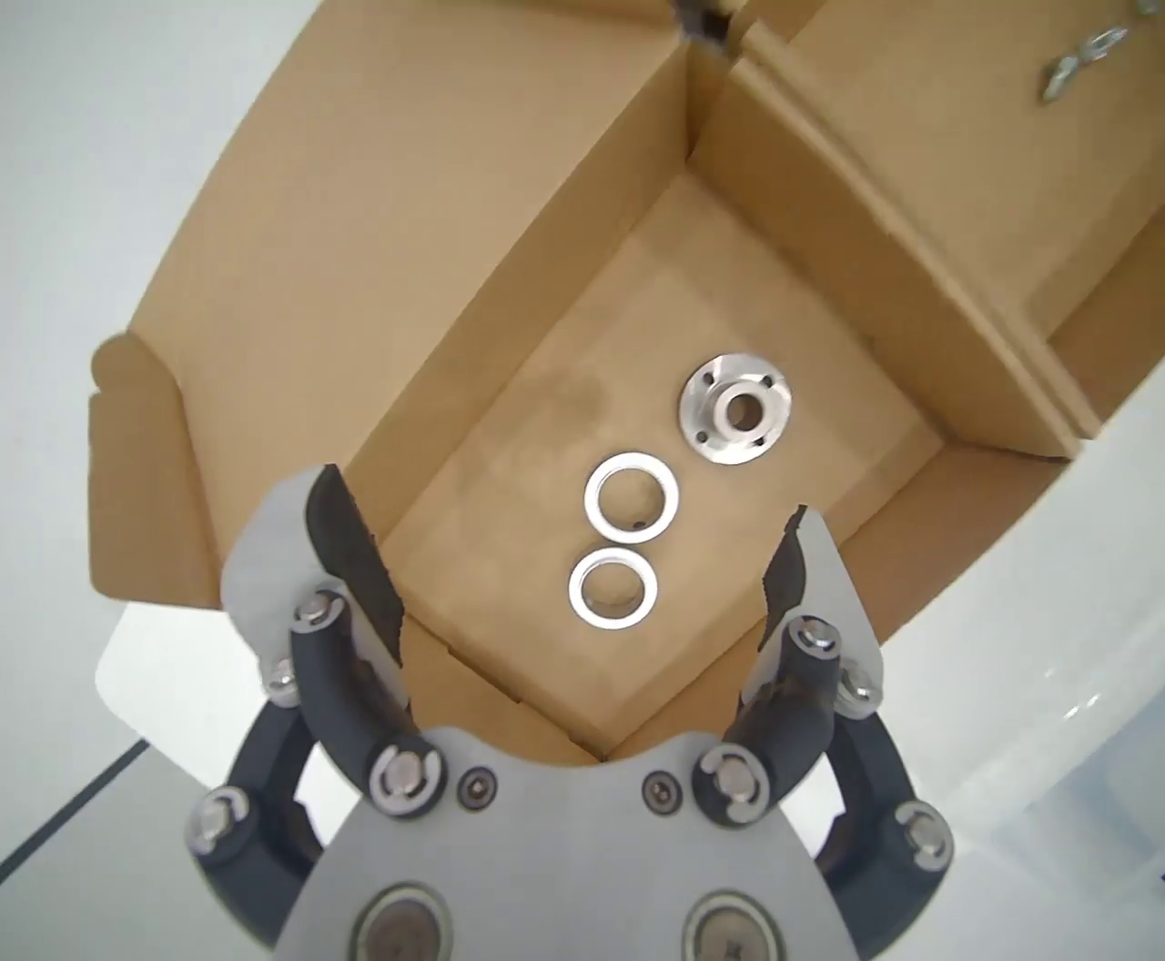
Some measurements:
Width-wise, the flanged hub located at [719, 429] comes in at 5.7 centimetres.
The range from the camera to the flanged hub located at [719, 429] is 21.1 centimetres.
